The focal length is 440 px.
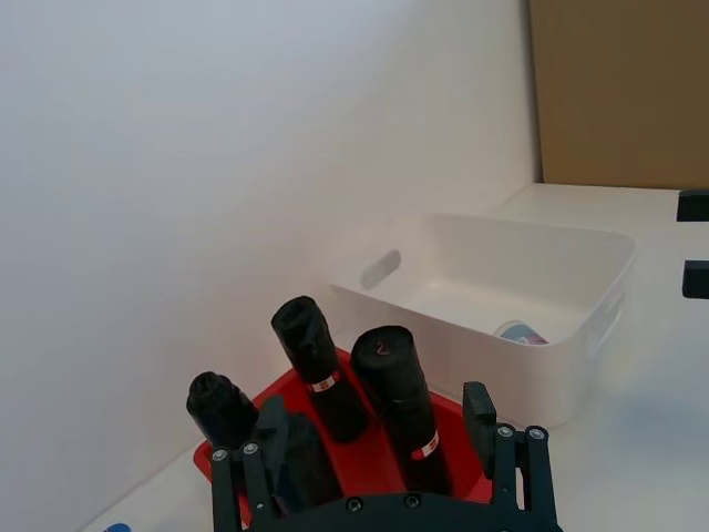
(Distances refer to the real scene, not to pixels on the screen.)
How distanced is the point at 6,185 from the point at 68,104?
0.084 m

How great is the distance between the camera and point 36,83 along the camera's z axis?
355 millimetres

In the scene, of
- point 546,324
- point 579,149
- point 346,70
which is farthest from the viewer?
point 579,149

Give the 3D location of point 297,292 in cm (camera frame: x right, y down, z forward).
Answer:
(-7.6, 4.2, 56.7)

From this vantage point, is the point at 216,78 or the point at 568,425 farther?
the point at 216,78

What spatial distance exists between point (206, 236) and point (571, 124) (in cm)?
66.6

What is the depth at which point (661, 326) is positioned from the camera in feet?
1.540

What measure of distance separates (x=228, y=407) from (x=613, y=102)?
74.6cm

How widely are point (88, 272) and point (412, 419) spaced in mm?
320

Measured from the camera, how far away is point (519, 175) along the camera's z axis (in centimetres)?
86.1

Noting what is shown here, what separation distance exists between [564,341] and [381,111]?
1.325 feet

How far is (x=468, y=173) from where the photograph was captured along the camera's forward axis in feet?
2.477

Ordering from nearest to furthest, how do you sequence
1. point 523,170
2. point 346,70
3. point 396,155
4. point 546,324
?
1. point 546,324
2. point 346,70
3. point 396,155
4. point 523,170

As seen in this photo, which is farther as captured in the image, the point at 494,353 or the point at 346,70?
the point at 346,70

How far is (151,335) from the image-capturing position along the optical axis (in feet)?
1.479

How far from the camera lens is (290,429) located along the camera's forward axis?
0.259 m

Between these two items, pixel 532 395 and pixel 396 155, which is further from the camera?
pixel 396 155

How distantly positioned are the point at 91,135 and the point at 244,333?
0.262m

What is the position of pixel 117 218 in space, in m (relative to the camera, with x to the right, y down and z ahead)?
(-0.226, -0.039, 0.412)

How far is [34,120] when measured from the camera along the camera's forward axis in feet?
1.177

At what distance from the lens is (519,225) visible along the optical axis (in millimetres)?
517

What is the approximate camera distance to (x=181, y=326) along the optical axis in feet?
1.544

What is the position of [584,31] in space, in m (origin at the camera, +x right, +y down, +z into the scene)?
(0.369, -0.369, 0.700)
